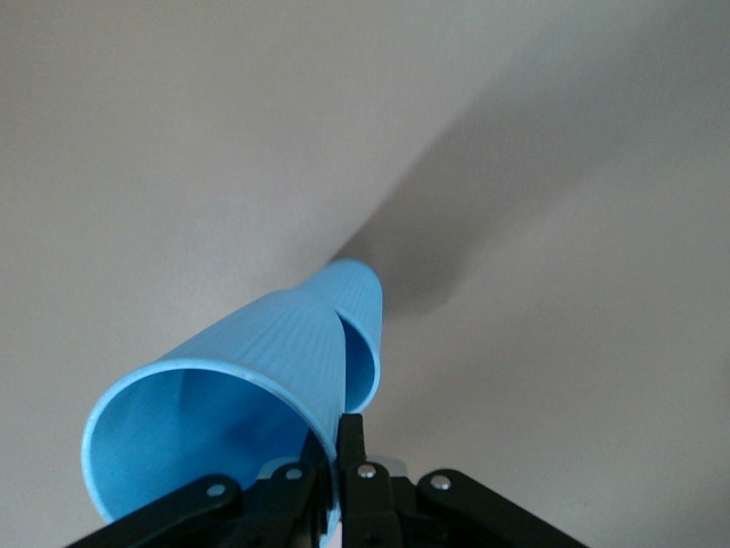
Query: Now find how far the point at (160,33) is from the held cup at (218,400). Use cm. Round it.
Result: 27cm.
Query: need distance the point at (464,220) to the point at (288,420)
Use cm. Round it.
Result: 19cm.
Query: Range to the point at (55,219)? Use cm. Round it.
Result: 38cm.
